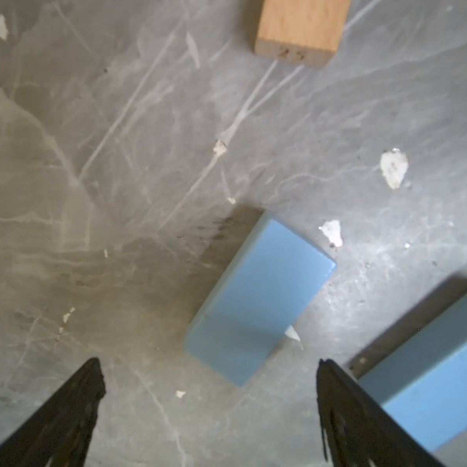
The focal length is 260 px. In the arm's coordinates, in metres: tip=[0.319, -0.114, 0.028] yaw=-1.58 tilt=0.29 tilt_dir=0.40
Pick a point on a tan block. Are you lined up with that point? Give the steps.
Tan block: pixel (300, 30)
Going straight down, the gripper lands at: (207, 359)
Error right in the picture: about 0.029 m
Error up in the picture: about 0.106 m
Picture right, in the arm's axes = (cos(yaw), sin(yaw)) = (cos(-1.58), sin(-1.58)) = (-0.009, -1.000)
Picture up, in the arm's axes = (-sin(yaw), cos(yaw)) = (1.000, -0.009)
Move = error right * picture right + error up * picture up = 0.029 * (-0.009, -1.000) + 0.106 * (1.000, -0.009) = (0.106, -0.030) m
New position = tip + move = (0.319, -0.114) + (0.106, -0.030) = (0.425, -0.144) m
Distance to move = sqrt(0.106^2 + (-0.030)^2) = 0.110 m
Lined up (within 0.02 m)? 0.110 >= 0.02, so no
